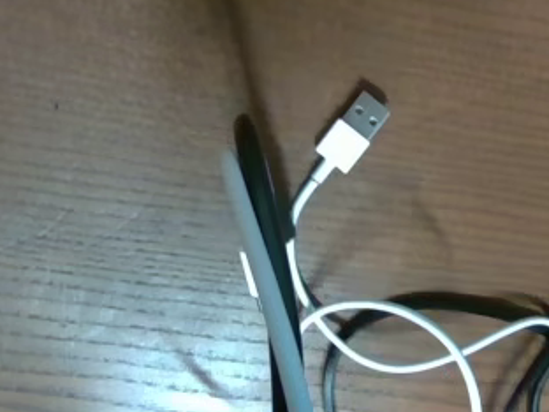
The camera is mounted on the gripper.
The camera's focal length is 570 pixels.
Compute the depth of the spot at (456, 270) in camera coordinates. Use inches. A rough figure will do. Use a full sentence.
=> In this image, the depth of the spot at (456, 270) is roughly 9 in.
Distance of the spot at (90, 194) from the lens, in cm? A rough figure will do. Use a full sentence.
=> The estimated depth of the spot at (90, 194) from the camera is 19 cm.
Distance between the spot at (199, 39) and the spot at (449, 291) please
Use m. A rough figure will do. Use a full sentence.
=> The estimated distance from the spot at (449, 291) to the spot at (199, 39) is 0.13 m.
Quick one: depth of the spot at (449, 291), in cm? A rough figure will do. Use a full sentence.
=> The camera sees the spot at (449, 291) at a depth of 22 cm.
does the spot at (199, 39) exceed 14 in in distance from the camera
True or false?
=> false
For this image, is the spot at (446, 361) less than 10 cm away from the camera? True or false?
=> false
